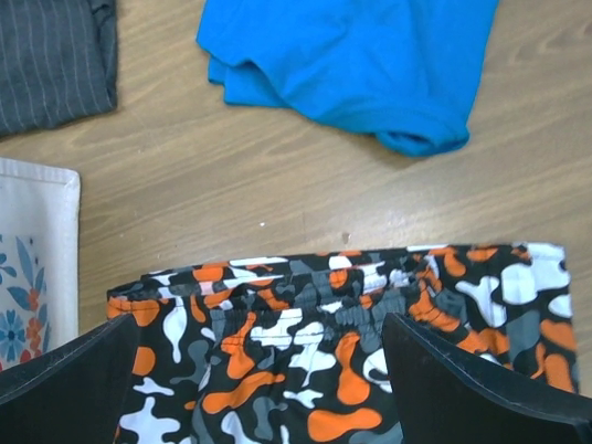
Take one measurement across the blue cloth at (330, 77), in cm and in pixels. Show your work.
Real size ≈ 21.0 cm
Edge pixels: (209, 77), (479, 77)
Apparent size = 479 - 209 = 270 px
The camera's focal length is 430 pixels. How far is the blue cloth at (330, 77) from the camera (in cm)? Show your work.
Depth = focal length × real size / apparent size = 430 × 21.0 / 270 = 33.4 cm
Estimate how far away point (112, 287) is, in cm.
36.7
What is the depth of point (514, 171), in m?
0.324
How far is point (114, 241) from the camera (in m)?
0.368
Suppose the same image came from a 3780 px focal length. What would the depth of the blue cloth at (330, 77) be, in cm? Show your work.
Depth = focal length × real size / apparent size = 3780 × 21.0 / 270 = 294.0 cm
